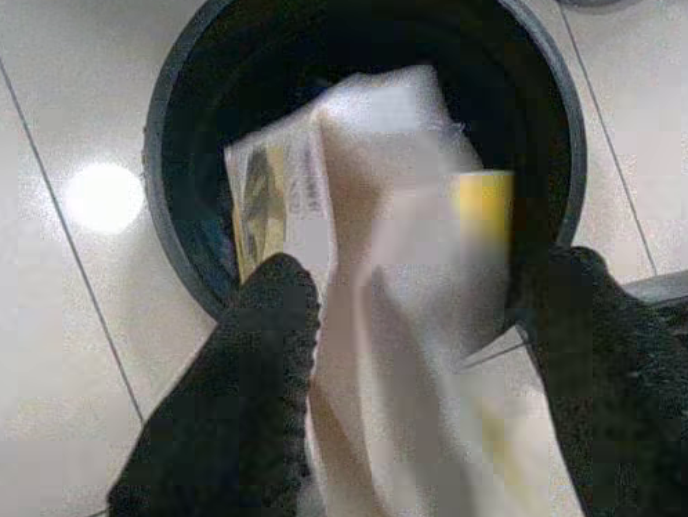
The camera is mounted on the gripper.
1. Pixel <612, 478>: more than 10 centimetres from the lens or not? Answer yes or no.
No.
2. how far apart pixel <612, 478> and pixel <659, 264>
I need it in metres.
Estimated: 0.621 metres.
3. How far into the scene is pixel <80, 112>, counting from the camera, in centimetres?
About 56.1 centimetres from the camera.
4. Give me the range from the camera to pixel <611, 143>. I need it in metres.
Somewhere near 0.585 metres.
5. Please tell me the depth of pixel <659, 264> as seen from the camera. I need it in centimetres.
I'd say 59.7 centimetres.
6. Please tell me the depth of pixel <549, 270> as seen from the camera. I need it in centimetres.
Estimated at 9.3 centimetres.
